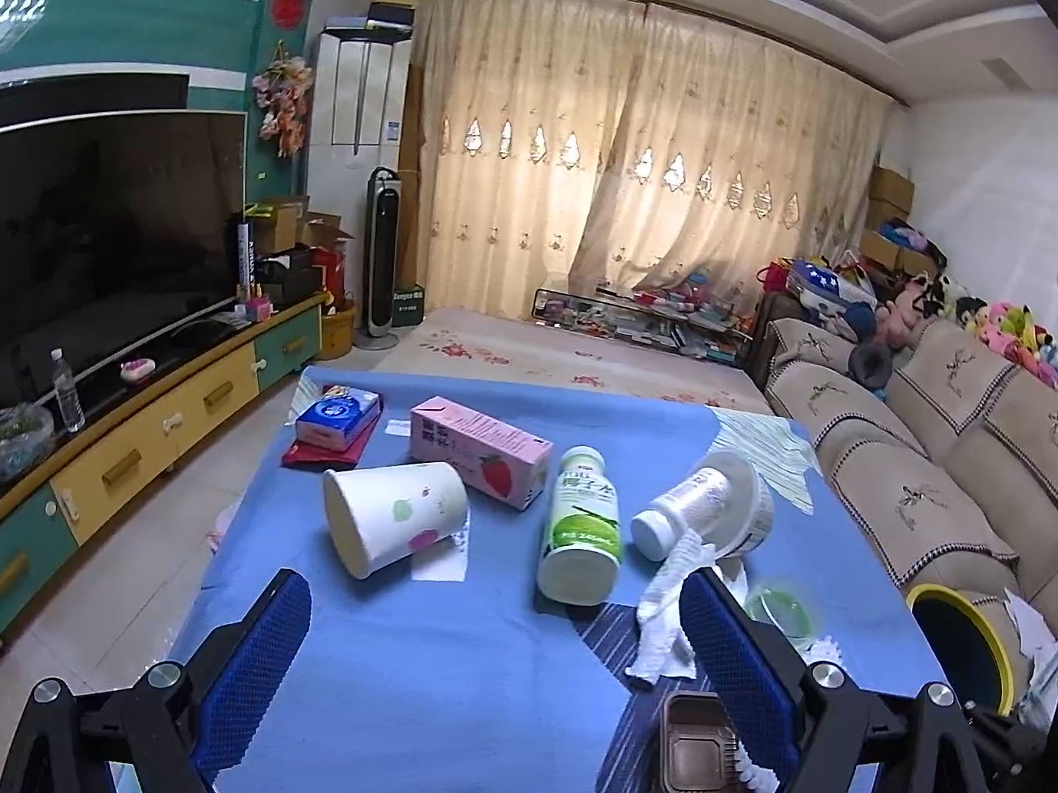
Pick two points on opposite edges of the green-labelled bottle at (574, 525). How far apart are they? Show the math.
Actual size ~ 4.8 cm
Endpoints: (548, 521), (620, 534)
Size in pixels = sqrt((620 - 548)**2 + (534 - 521)**2) = 73 px
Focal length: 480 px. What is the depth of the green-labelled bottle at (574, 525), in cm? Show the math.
Distance from the camera = focal length * actual size / size in pixels = 480 * 4.8 / 73 = 31.6 cm
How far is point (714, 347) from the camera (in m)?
2.41
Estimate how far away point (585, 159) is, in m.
2.39
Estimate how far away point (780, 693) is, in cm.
6.2
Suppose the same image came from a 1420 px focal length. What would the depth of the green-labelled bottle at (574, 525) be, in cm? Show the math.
Distance from the camera = focal length * actual size / size in pixels = 1420 * 4.8 / 73 = 93.4 cm
